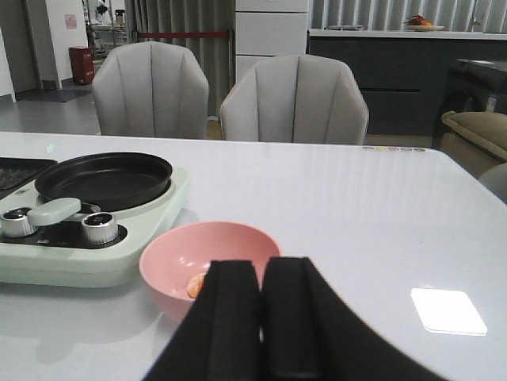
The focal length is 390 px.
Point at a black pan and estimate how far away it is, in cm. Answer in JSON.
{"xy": [112, 180], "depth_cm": 54.1}
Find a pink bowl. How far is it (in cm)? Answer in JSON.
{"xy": [180, 254], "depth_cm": 40.7}
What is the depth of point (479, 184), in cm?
69.6
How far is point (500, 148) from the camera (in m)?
1.270
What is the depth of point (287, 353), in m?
0.077
